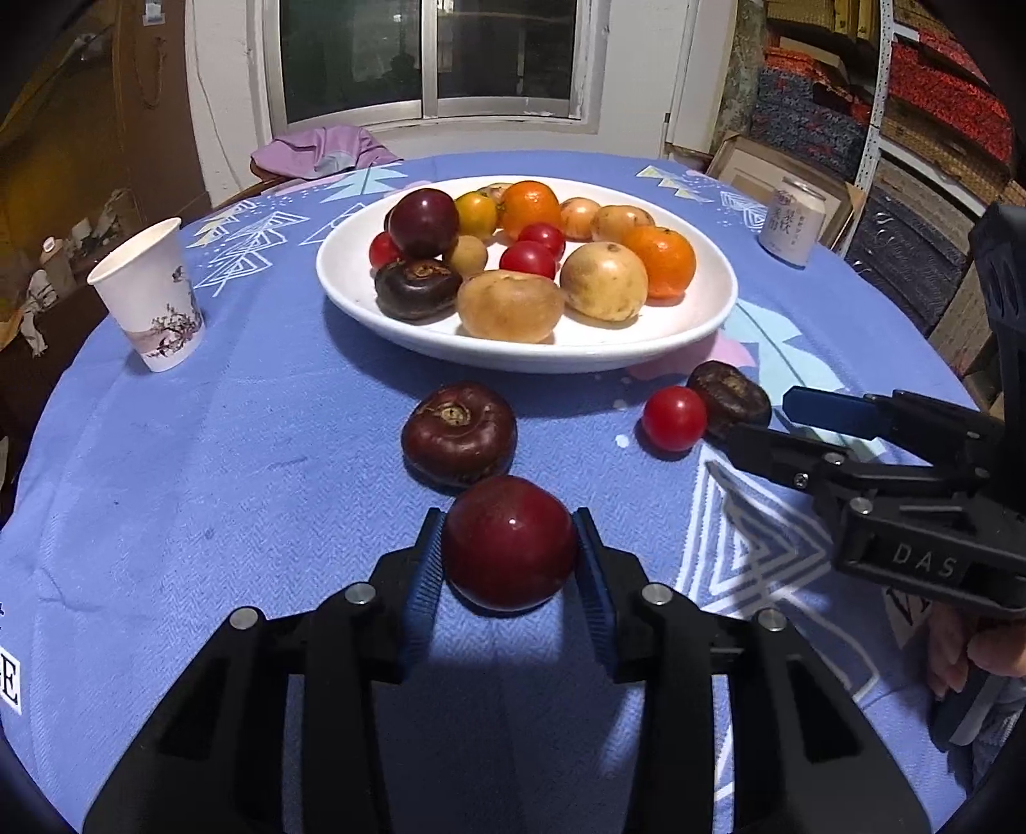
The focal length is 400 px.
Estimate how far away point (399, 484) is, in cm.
14.3
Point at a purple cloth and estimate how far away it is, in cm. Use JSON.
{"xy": [321, 151], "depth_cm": 75.7}
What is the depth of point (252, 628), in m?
0.060
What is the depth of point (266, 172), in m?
0.748
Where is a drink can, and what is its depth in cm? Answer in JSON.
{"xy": [792, 222], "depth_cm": 28.7}
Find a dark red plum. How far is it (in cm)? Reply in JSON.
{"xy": [510, 543], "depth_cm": 9.7}
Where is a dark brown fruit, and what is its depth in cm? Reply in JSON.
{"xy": [459, 432], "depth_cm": 13.6}
